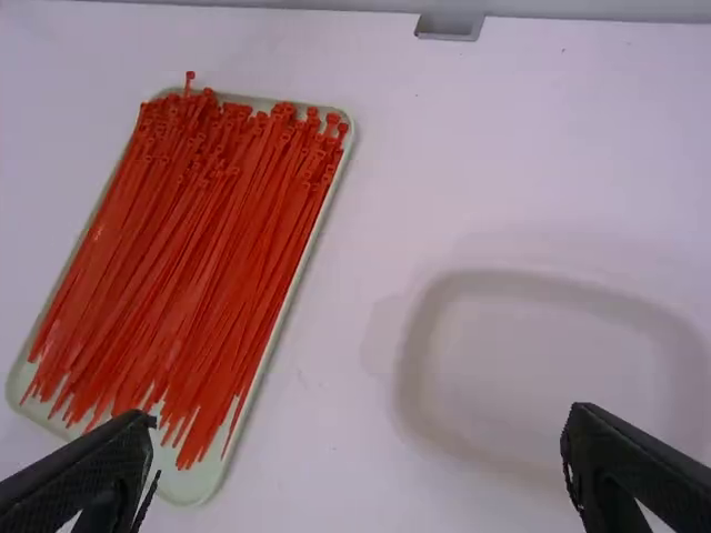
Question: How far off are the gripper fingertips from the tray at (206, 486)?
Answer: 31.4 cm

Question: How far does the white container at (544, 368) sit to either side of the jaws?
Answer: 13.2 cm right

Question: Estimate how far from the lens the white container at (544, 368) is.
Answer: 30.7 cm

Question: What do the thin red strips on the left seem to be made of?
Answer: They seem to be made of plastic.

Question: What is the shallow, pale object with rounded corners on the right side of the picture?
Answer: An empty white tray

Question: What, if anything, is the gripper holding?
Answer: Nothing

